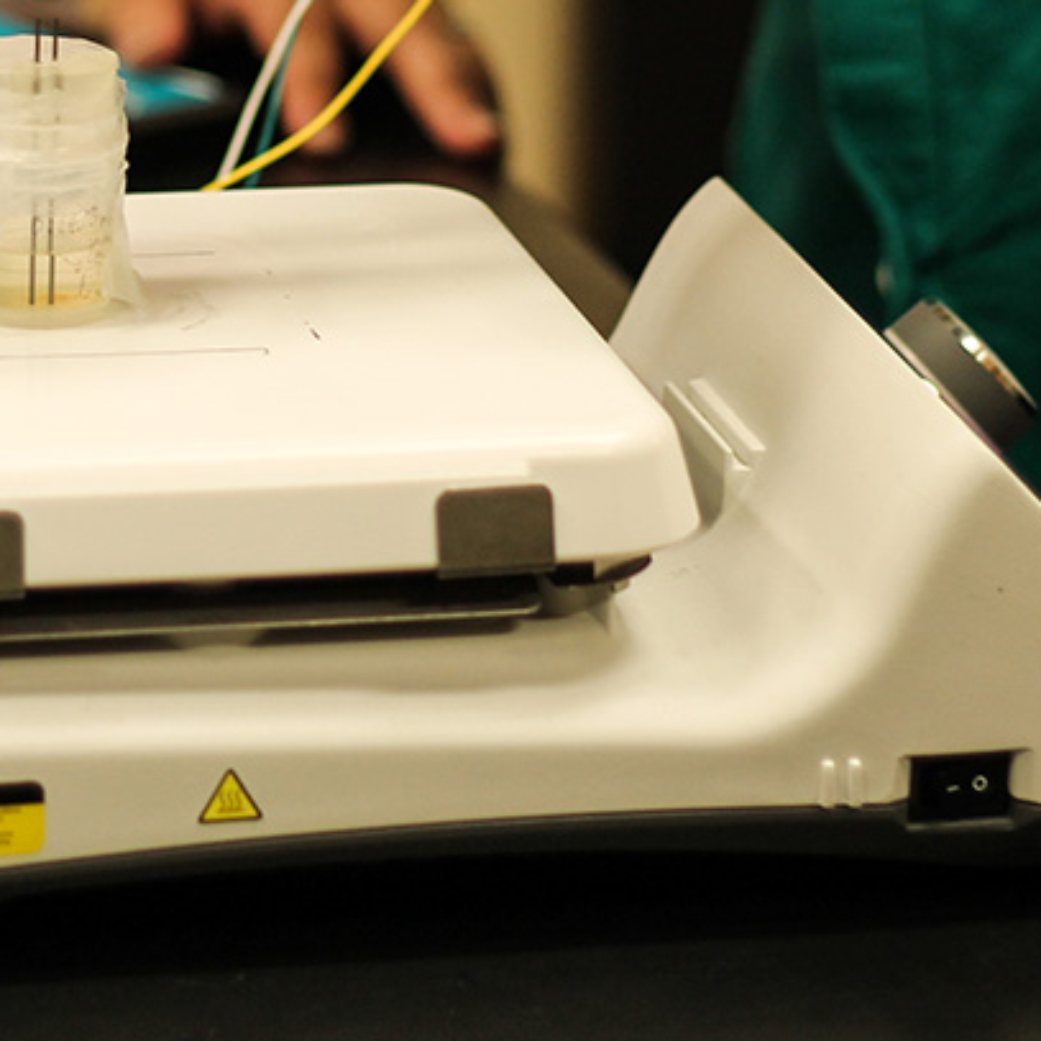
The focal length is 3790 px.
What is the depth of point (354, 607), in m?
0.64
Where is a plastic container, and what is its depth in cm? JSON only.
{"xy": [42, 180], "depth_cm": 68.7}
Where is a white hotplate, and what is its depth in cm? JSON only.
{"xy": [144, 400], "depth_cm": 64.3}
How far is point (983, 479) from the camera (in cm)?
64.2
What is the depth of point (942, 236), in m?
0.93
